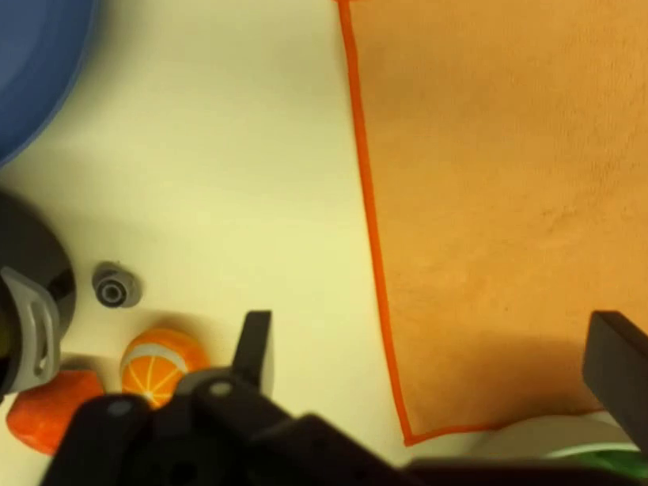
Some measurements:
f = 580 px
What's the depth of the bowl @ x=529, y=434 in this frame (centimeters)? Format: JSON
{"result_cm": 32.8}
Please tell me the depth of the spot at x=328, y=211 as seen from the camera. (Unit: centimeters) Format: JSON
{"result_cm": 33.8}
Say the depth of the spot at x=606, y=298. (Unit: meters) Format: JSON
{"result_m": 0.352}
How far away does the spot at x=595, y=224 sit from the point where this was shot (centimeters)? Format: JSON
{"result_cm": 34.0}
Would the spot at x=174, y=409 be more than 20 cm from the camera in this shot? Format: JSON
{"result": false}
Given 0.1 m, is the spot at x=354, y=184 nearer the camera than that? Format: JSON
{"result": false}
